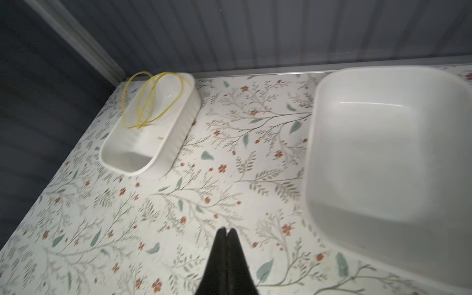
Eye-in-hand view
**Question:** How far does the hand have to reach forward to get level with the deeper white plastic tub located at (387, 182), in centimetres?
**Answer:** I'd say 11.6 cm.

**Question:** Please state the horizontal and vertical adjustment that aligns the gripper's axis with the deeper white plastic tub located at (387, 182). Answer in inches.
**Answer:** It's 8.7 in right and 2.3 in down.

